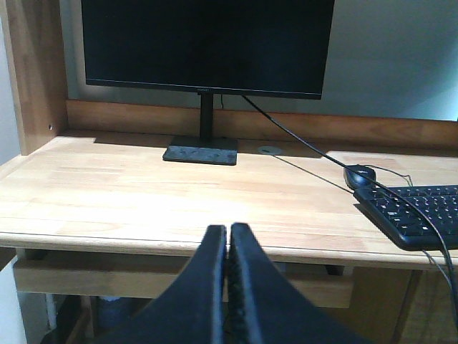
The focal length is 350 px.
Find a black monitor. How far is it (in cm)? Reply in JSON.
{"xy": [207, 46], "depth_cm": 77.5}
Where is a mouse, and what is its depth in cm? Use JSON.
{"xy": [358, 175], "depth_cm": 73.2}
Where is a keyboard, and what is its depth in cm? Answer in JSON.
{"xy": [415, 215], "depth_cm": 58.3}
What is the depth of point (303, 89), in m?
0.80
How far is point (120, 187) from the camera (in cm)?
66.8
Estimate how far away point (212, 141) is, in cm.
92.3
